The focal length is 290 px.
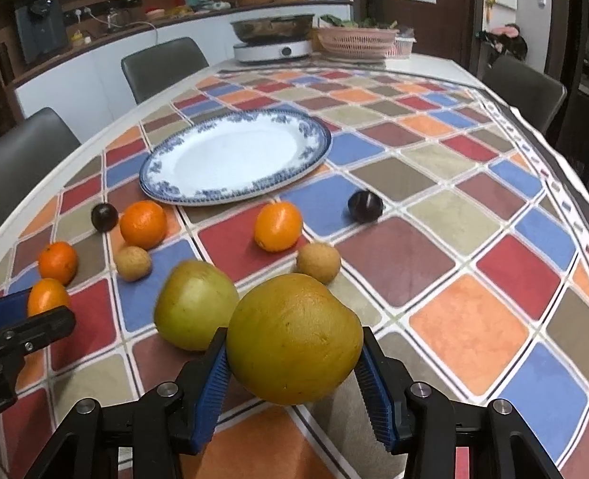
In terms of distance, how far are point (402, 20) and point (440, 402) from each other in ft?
8.228

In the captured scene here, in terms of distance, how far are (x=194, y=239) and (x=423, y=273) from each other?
0.173 metres

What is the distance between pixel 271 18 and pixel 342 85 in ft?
1.166

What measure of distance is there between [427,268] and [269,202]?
5.49 inches

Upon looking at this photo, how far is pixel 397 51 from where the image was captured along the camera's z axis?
2.584 ft

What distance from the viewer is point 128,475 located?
98 millimetres

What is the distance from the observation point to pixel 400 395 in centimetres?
6.9

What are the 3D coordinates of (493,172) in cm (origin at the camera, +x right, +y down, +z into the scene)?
(22.8, -8.0, 27.5)

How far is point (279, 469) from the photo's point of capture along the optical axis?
106 millimetres

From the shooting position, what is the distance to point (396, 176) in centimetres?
26.7

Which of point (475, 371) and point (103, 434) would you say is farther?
point (475, 371)

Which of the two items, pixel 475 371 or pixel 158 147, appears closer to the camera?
pixel 475 371

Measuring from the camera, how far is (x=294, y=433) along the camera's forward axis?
0.119m

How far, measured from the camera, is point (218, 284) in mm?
141

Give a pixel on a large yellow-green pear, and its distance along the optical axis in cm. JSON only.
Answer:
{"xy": [294, 339], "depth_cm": 8.6}

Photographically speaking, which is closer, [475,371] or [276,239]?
[475,371]

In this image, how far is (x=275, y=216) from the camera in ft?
0.636

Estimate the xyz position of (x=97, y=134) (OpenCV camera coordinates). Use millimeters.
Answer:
(-410, -225, 481)
